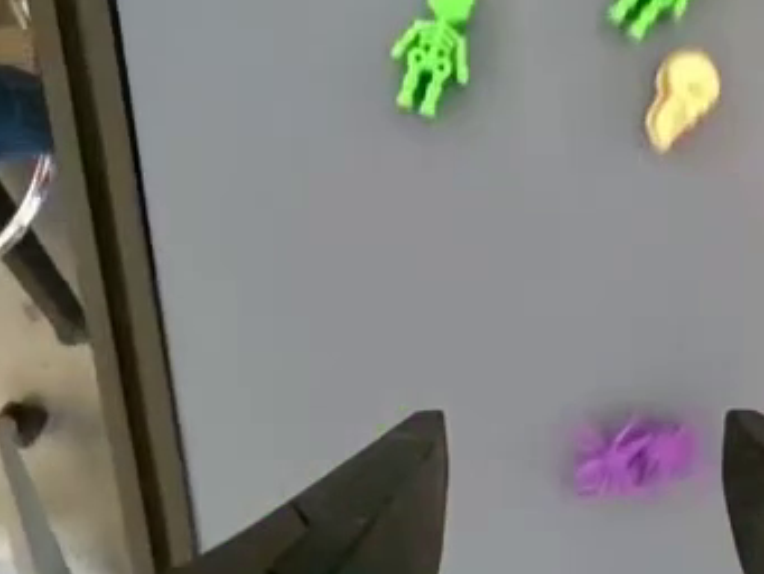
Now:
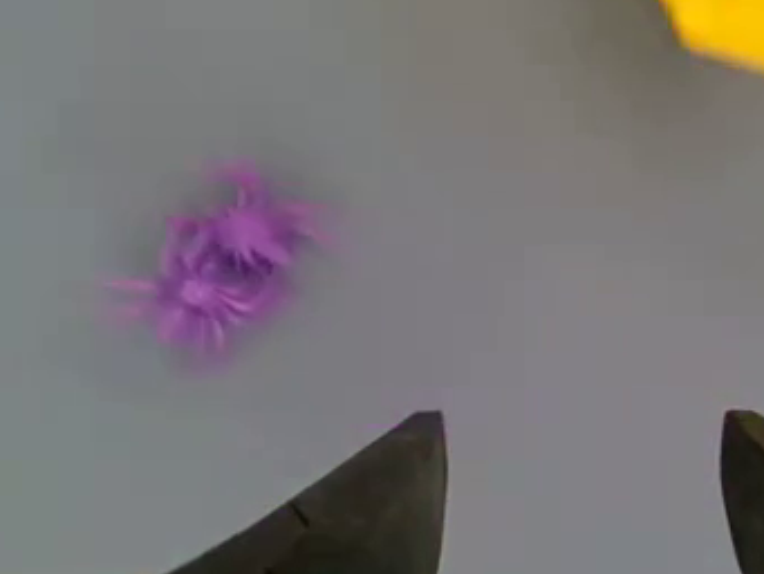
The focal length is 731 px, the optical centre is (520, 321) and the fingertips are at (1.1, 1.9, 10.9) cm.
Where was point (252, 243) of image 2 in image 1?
[660, 457]
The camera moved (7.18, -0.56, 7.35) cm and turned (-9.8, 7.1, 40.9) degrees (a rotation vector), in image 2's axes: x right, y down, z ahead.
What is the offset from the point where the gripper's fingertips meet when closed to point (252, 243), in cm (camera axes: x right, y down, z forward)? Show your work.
Same point in image 1: (660, 457)
Lens distortion: small
With the camera's turn undone = (660, 457) rotated by (9.8, -7.1, -40.9) degrees = (585, 249)
Disparity in x = 585 - 252 = 333 px
Pixels from centre = 585 - 520 = 65 px
Depth = (focal length × move right - pixels from centre × move ahead) / disparity = (731 × 7.18 - 65 × 7.35) / 333 = (5248.58 - 477.75) / 333 = 4770.83 / 333 = 14.3 cm
Right of the camera = (x - centre x) × depth / focal length = (252 - 520) × 14.3 / 731 = -5.2 cm
Down from the camera = (y - centre y) × depth / focal length = (243 - 321) × 14.3 / 731 = -1.5 cm
From the fingertips = (right, down, depth) - fingertips = (-5.2, -1.5, 14.3) - (1.1, 1.9, 10.9) = (-6.3, -3.4, 3.4) cm
Is that point where the fingertips would close? no
